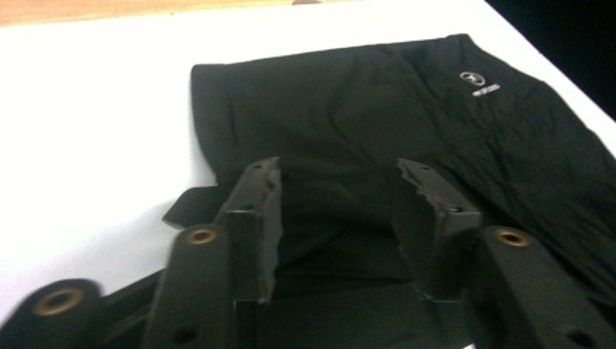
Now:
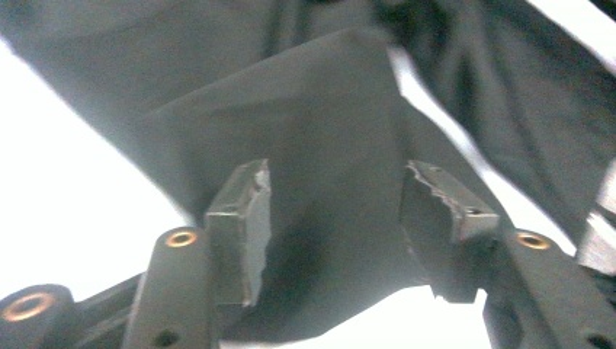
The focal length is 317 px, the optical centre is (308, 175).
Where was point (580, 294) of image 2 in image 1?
on the gripper
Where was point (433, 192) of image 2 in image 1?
on the gripper
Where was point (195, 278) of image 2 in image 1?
on the gripper
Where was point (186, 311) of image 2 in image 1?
on the gripper
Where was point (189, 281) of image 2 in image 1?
on the gripper
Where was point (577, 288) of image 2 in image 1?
on the gripper
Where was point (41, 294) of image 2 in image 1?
on the gripper
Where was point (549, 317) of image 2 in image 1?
on the gripper
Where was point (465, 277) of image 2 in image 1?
on the gripper
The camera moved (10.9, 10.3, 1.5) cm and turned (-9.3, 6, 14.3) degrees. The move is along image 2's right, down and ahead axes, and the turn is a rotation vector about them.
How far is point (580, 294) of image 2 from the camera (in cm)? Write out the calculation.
In image 1: it moves with the camera, so can't triangulate
Depth ≈ 5.4 cm
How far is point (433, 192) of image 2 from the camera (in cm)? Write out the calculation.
In image 1: it moves with the camera, so can't triangulate
Depth ≈ 8.2 cm
